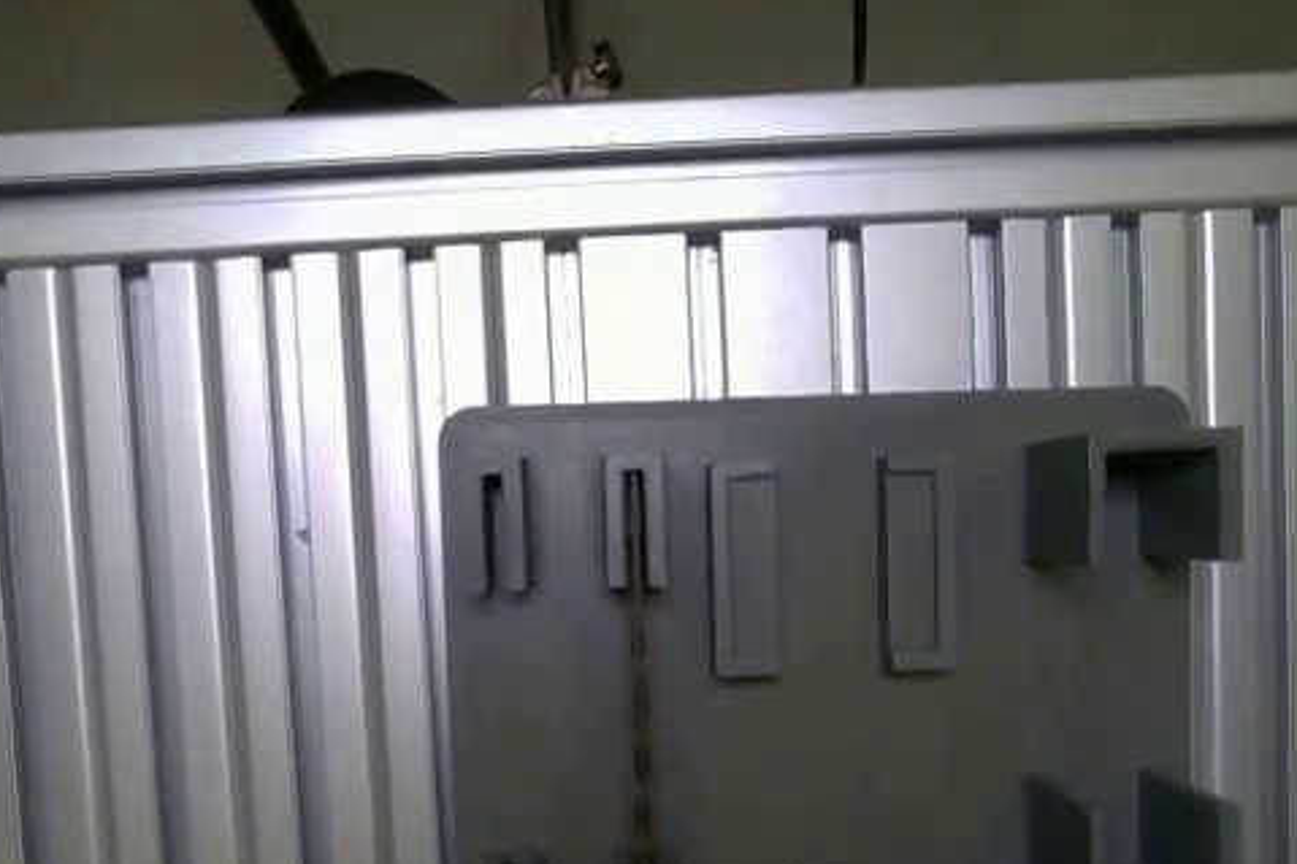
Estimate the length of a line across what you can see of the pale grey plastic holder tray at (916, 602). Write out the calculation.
Actual size ≈ 20.5 cm
Edges: (452, 788), (1186, 767)
Size in the image = √((1186 − 452)² + (788 − 767)²) = 734 px
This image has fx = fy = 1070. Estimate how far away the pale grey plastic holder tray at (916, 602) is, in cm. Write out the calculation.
Depth = focal length × actual size / size in the image = 1070 × 20.5 / 734 = 29.9 cm
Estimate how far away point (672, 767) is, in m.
0.30
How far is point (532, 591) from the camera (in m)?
0.29
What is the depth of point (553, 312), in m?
0.30
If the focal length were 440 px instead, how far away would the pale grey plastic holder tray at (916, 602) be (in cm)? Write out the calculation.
Depth = focal length × actual size / size in the image = 440 × 20.5 / 734 = 12.3 cm
